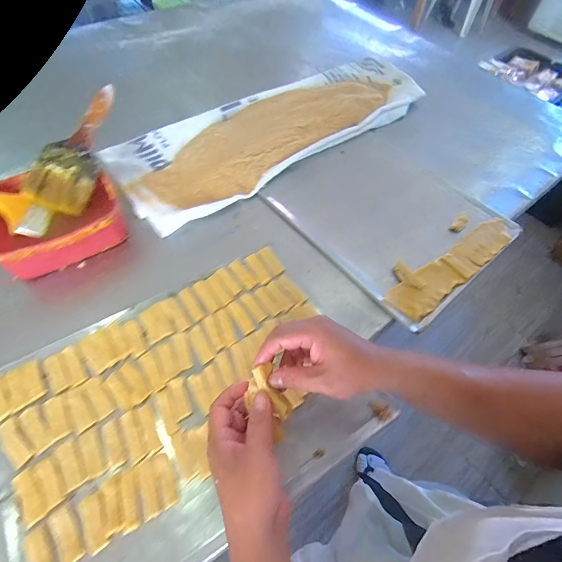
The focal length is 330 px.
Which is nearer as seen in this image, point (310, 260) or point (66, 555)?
point (66, 555)

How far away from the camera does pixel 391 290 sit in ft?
1.738

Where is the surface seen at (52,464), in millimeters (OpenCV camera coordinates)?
(-263, 212, 380)

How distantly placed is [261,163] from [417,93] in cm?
52.3

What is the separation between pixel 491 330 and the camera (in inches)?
65.80

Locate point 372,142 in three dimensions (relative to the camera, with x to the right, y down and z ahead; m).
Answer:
(0.205, -0.311, 0.743)

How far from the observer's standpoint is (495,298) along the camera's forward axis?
1.667m

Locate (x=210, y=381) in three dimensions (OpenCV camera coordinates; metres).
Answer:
(-0.094, 0.135, 0.440)

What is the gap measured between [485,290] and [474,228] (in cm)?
122.9

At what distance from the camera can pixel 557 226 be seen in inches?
61.72

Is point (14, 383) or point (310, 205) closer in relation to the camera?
point (14, 383)

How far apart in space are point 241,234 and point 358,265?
211mm

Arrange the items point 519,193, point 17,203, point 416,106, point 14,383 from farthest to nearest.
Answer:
point 416,106, point 519,193, point 17,203, point 14,383

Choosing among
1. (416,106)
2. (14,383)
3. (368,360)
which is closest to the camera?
(368,360)

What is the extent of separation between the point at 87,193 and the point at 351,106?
632 millimetres

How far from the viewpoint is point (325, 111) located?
790mm

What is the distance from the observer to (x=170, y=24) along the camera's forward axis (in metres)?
1.127

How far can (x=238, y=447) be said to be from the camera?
11.99 inches

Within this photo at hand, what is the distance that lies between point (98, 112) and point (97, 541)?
622mm

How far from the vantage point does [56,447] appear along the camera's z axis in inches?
15.33

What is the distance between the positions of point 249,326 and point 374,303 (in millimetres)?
203

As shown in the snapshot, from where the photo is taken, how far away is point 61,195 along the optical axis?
1.775ft

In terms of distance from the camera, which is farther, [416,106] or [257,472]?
[416,106]
